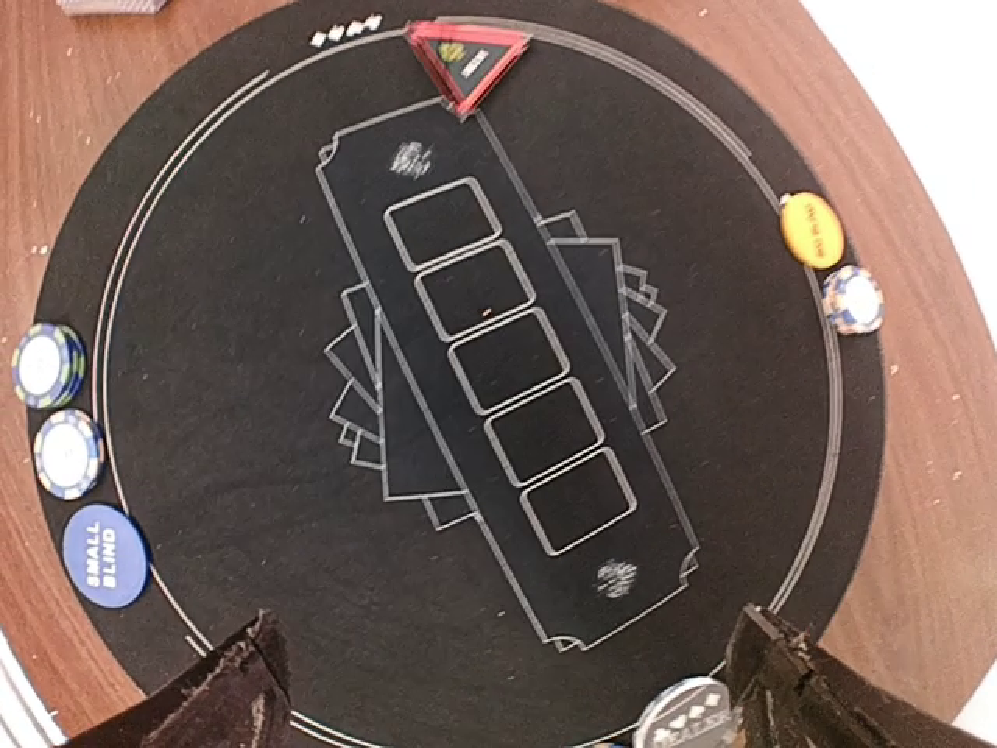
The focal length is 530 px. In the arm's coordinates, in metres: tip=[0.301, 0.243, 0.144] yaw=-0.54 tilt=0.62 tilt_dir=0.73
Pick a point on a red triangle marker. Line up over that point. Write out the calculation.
Red triangle marker: pixel (465, 58)
Spot straight below the gripper: (450, 550)
Gap right in the image ≈ 0.003 m
Gap up in the image ≈ 0.246 m
Image right, in the arm's axes = (cos(yaw), sin(yaw)) = (cos(-0.54), sin(-0.54)) = (0.858, -0.514)
Image up, in the arm's axes = (-sin(yaw), cos(yaw)) = (0.514, 0.858)
Move = gap right · image right + gap up · image up = 0.003 · (0.858, -0.514) + 0.246 · (0.514, 0.858) = (0.129, 0.210) m
Goal = tip + move = (0.301, 0.243) + (0.129, 0.210) = (0.430, 0.453) m
Distance to move = √(0.129² + 0.210²) = 0.246 m
Lined up before moving (within 0.02 m)? 0.246 ≥ 0.02, so no
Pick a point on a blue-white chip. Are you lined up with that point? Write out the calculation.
Blue-white chip: pixel (105, 557)
Spot straight below the gripper: (450, 550)
Gap right in the image ≈ -0.162 m
Gap up in the image ≈ -0.011 m
Image right, in the arm's axes = (cos(yaw), sin(yaw)) = (cos(-0.54), sin(-0.54)) = (0.858, -0.514)
Image up, in the arm's axes = (-sin(yaw), cos(yaw)) = (0.514, 0.858)
Move = gap right · image right + gap up · image up = -0.162 · (0.858, -0.514) + (-0.011) · (0.514, 0.858) = (-0.145, 0.074) m
Goal = tip + move = (0.301, 0.243) + (-0.145, 0.074) = (0.156, 0.317) m
Distance to move = √((-0.145)² + 0.074²) = 0.163 m
Lined up (within 0.02 m)? 0.163 ≥ 0.02, so no
